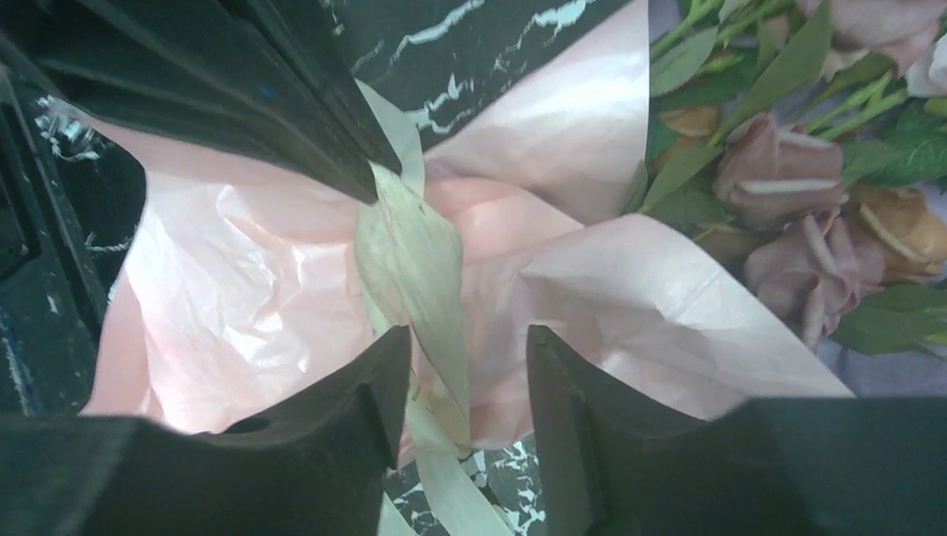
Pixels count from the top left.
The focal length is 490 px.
[request] Say how far the tool tip is from the shiny pink wrapping paper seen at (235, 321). Tell me briefly.
[reply] About 15.4 cm from the shiny pink wrapping paper.
